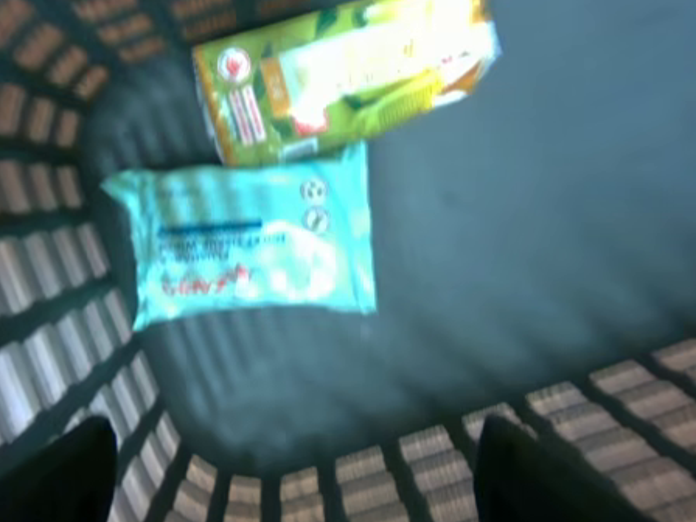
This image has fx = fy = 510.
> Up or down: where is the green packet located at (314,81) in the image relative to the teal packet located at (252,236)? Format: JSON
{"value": "up"}
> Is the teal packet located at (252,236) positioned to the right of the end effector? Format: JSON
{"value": false}
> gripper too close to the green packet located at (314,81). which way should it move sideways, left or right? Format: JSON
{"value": "left"}
